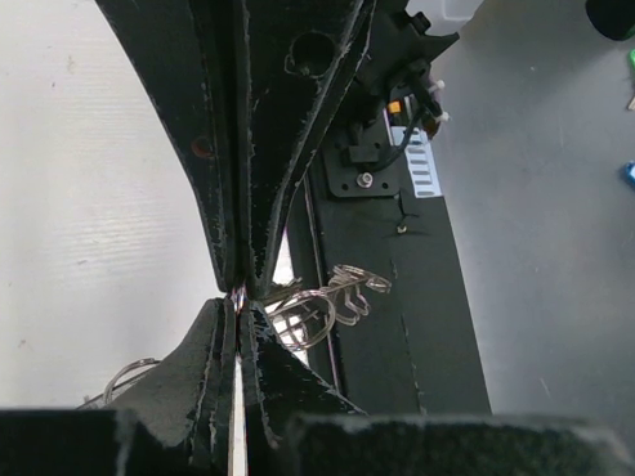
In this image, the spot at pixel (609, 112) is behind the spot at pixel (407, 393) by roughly 18.7 centimeters.
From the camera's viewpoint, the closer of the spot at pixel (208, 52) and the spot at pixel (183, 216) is the spot at pixel (208, 52).
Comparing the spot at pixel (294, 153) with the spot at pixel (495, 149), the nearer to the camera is the spot at pixel (294, 153).
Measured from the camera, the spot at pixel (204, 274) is 44.3 centimeters away.
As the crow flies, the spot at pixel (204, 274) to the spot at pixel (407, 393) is 19.5 centimeters.
